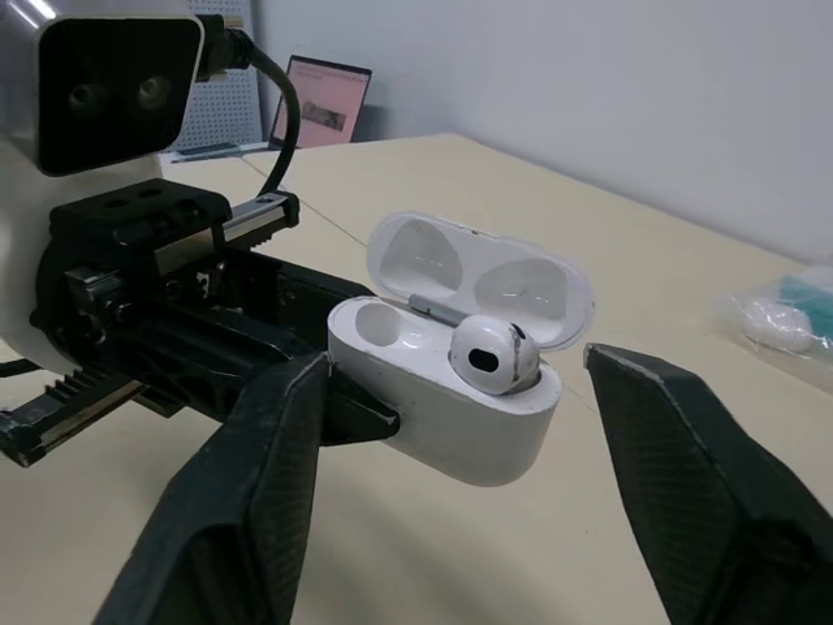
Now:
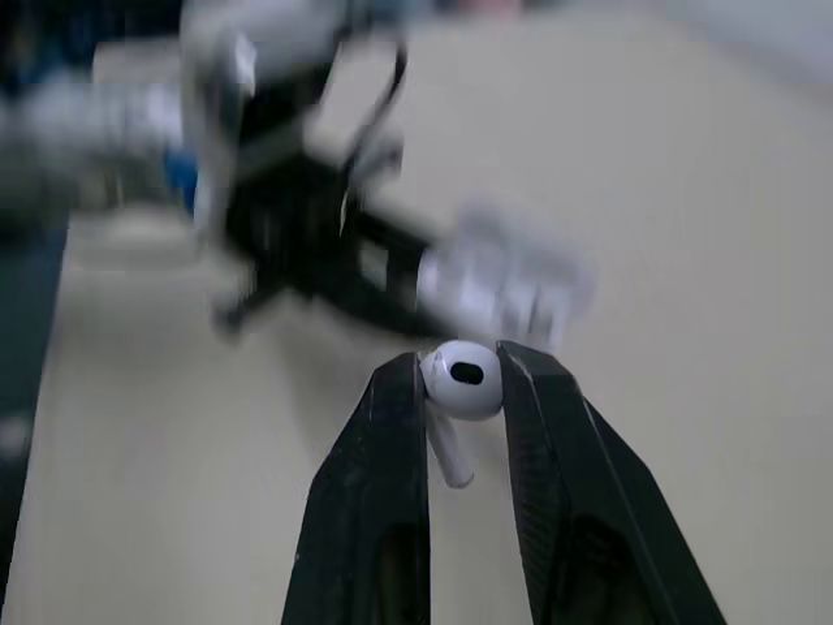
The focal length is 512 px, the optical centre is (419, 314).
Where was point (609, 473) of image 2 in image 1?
on the gripper
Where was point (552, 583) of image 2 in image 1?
on the gripper
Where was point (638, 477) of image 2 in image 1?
on the gripper
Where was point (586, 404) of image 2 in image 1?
on the gripper
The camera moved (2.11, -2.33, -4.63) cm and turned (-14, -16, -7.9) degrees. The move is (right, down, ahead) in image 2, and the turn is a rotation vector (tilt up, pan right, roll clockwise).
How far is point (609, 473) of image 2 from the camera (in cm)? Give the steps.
Same point in image 1: it moves with the camera, so can't triangulate
Estimated depth ≈ 6.4 cm
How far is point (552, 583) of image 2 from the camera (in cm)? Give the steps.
Same point in image 1: it moves with the camera, so can't triangulate
Estimated depth ≈ 6.5 cm
